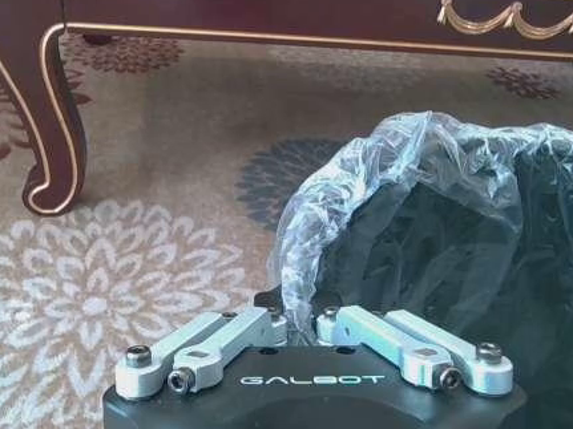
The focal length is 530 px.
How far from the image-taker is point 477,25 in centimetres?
72.2

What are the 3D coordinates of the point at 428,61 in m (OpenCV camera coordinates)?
(0.412, -0.443, 1.502)

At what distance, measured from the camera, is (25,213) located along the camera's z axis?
796mm

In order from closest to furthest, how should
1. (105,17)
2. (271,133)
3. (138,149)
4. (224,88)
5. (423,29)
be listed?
(105,17)
(423,29)
(138,149)
(271,133)
(224,88)

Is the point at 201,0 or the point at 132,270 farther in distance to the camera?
the point at 132,270

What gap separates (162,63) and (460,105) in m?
0.751

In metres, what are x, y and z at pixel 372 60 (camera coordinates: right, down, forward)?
(0.243, -0.435, 1.458)

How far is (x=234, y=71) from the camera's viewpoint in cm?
128.7

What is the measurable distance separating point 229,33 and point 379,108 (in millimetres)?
650

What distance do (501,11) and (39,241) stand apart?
73.8 cm

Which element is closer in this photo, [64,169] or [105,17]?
[105,17]

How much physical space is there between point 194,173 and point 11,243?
32.2cm

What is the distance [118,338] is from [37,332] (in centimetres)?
10.0

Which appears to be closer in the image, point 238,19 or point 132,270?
point 238,19

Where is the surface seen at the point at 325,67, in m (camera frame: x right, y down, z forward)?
(0.103, -0.396, 1.384)

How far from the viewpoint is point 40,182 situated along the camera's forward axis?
767 millimetres

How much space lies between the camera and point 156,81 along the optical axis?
118.1 centimetres

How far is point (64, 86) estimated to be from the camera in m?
0.694

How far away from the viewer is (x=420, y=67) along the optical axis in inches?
57.49

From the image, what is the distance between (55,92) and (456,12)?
554mm

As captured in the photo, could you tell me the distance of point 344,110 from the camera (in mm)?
1208

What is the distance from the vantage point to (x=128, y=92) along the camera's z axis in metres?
1.124

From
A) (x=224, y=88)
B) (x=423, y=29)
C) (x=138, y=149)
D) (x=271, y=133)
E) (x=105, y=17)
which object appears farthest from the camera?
(x=224, y=88)
